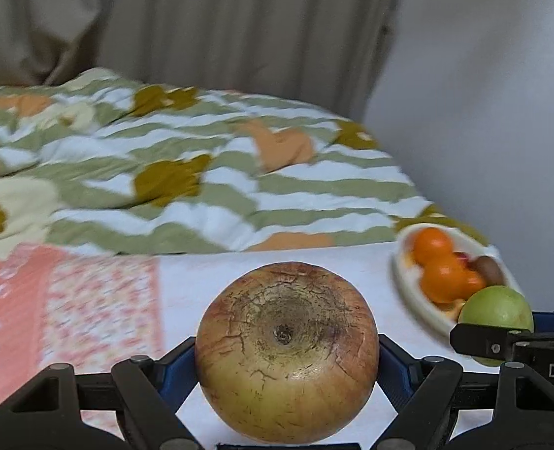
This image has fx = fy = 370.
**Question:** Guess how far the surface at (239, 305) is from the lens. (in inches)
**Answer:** 4.9in

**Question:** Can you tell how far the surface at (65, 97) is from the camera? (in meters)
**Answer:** 0.928m

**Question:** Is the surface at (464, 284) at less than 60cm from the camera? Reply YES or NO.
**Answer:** YES

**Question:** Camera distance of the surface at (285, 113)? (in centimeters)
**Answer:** 121.6cm

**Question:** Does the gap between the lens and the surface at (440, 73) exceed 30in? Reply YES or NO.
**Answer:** YES

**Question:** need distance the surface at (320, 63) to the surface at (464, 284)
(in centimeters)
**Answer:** 129.9cm

